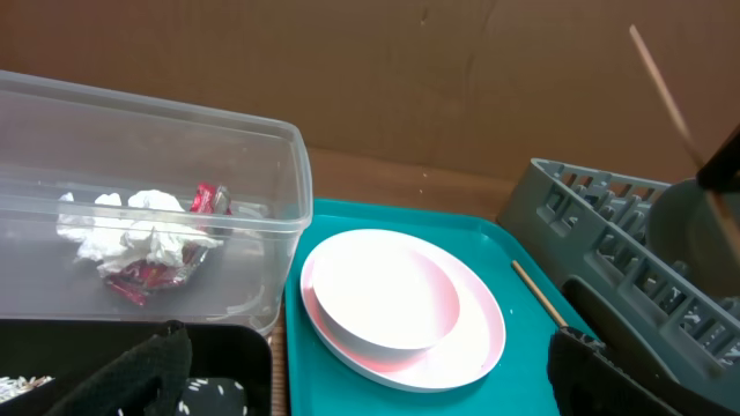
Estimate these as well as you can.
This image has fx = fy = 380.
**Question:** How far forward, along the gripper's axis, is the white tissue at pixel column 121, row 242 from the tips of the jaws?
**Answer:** 11.6 cm.

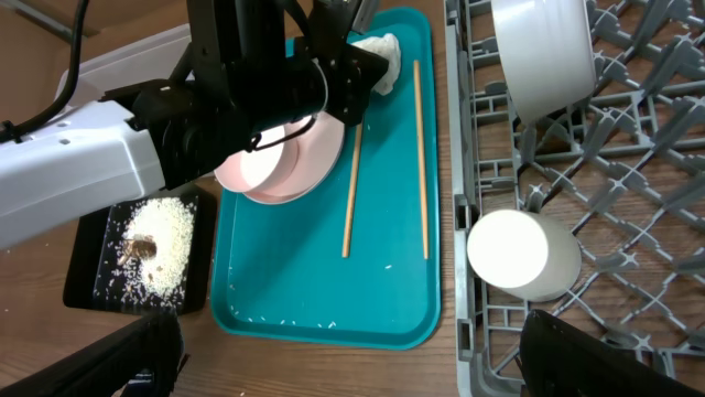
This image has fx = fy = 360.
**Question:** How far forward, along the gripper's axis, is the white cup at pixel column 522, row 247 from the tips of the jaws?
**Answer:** 14.1 cm.

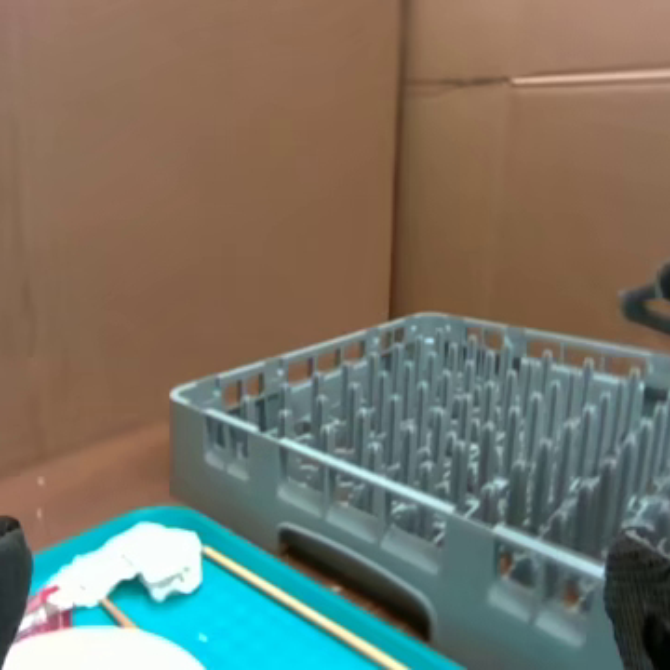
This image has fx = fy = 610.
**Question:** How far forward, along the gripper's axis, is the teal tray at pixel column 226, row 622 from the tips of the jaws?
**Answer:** 22.5 cm.

